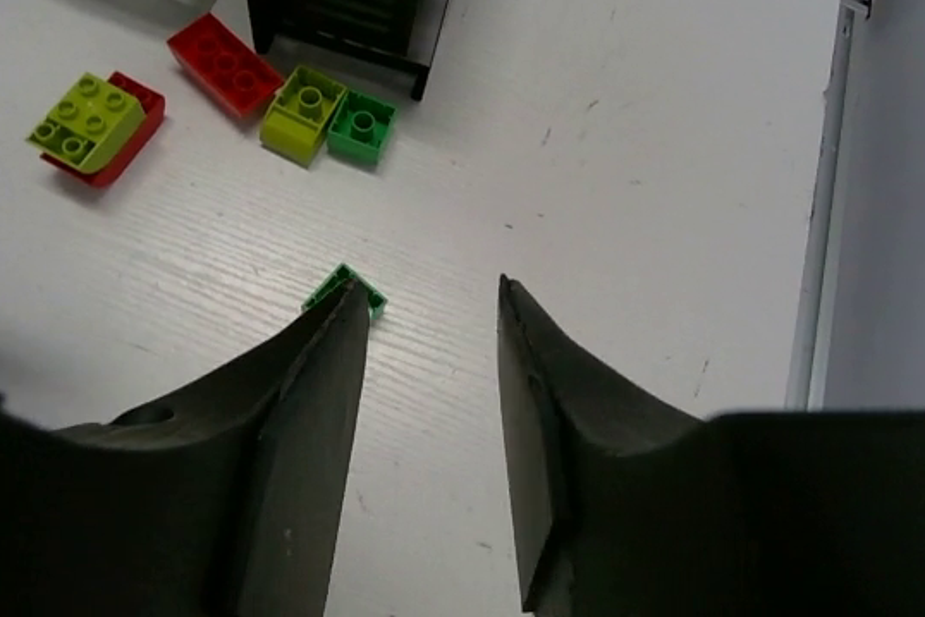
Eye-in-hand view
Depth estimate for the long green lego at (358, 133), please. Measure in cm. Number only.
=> 38.6
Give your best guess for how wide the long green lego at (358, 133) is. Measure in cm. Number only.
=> 3.3
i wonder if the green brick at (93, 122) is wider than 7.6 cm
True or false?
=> false
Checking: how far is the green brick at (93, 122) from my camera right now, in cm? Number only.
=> 34.1
